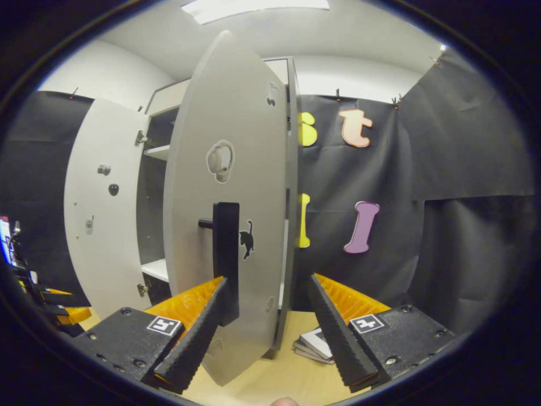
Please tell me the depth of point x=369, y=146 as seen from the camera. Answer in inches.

32.6 in.

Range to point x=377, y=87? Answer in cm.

83.0 cm.

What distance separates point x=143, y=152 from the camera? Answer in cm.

49.2 cm.

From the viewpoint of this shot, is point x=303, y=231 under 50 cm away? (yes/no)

No.

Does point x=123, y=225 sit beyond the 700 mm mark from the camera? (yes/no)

No.

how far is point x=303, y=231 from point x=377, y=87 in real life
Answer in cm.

121.6 cm.

